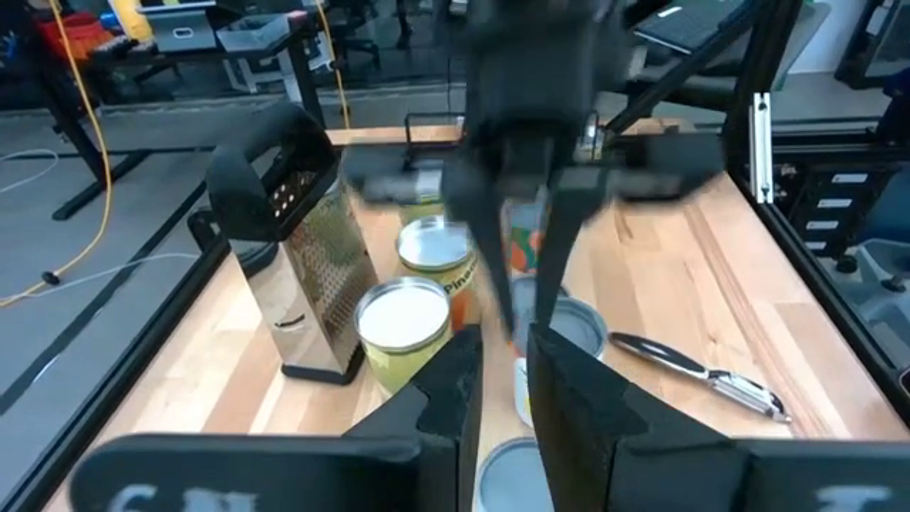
Which side of the photo is the steel box grater on, left or right?
[A] right [B] left
-> B
After giving the photo a quarter turn to the right, is the gripper above or below the steel box grater?
[A] below [B] above
-> A
